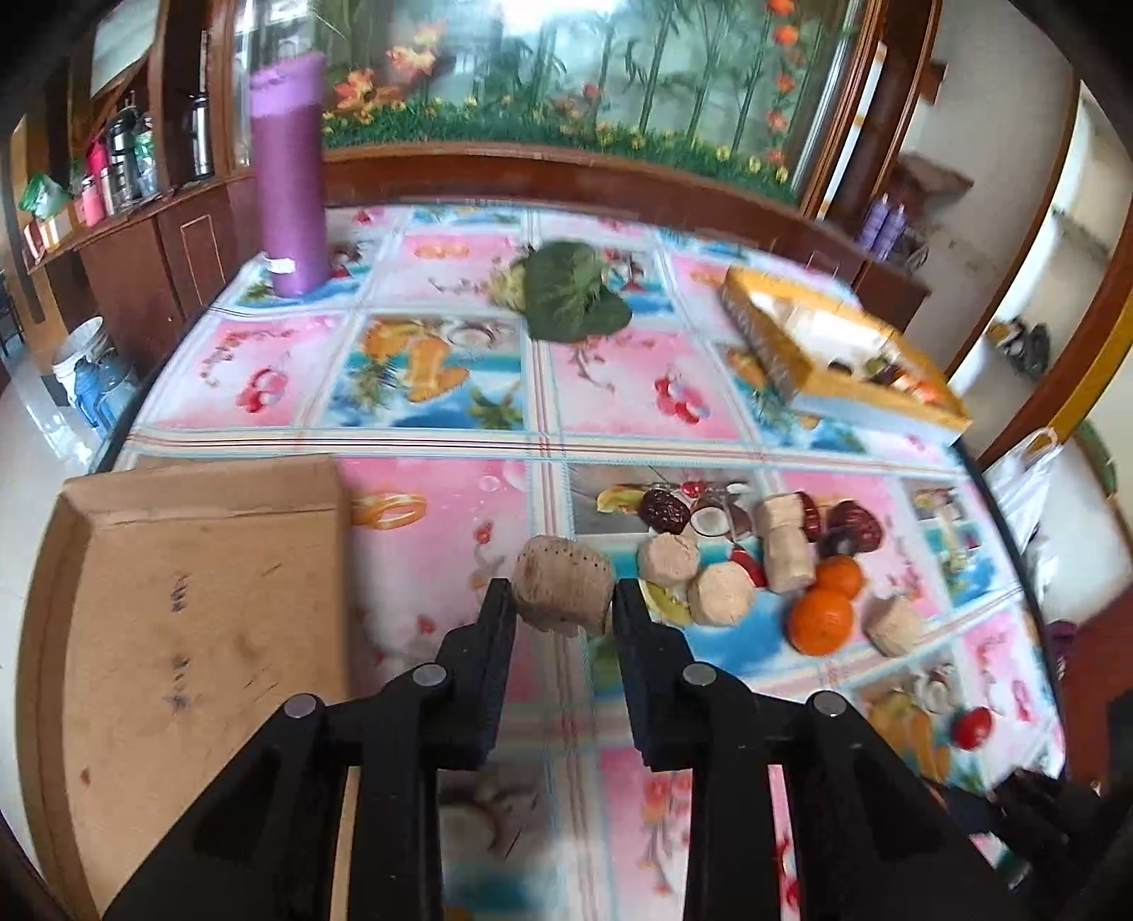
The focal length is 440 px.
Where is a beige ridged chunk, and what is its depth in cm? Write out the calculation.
Position in the image: (564, 591)
Opposite edges: (509, 578), (613, 592)
Apparent span = sqrt((613 - 509)**2 + (592 - 578)**2) = 105 px
Real span ~ 2.9 cm
Distance = focal length * real span / apparent span = 440 * 2.9 / 105 = 12.2 cm
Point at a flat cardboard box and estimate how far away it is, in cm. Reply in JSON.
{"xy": [199, 602], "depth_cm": 14.9}
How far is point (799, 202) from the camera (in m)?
1.08
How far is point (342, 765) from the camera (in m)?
0.06
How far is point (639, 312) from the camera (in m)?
0.37
